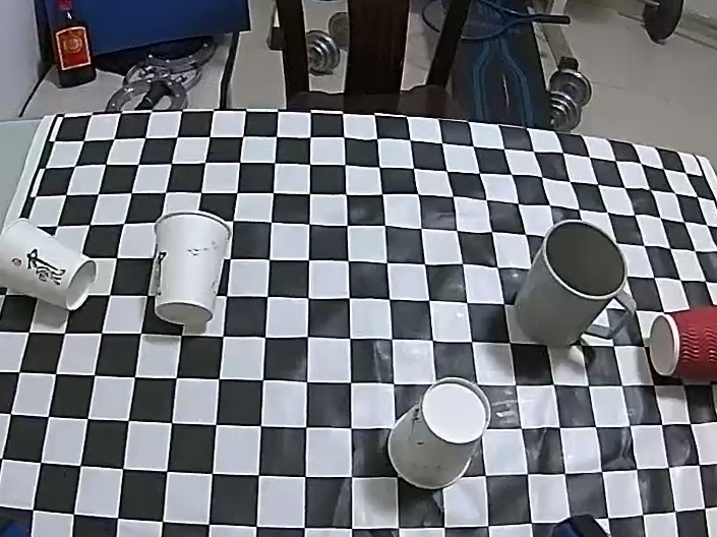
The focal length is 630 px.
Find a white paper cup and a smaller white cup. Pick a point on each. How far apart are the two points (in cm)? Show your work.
White paper cup: pixel (30, 259), depth ≈ 53.3 cm
Smaller white cup: pixel (193, 241), depth ≈ 53.5 cm
Gap across the image ≈ 15.3 cm
Depth gap = 53.5 - 53.3 = 0.2 cm
Distance = sqrt(gap across the image^2 + depth gap^2) = sqrt(15.3^2 + 0.2^2) = 15.3 cm
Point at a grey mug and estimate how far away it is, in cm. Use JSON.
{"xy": [573, 264], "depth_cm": 52.9}
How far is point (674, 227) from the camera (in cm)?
62.7
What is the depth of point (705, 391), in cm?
52.9
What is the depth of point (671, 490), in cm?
48.3
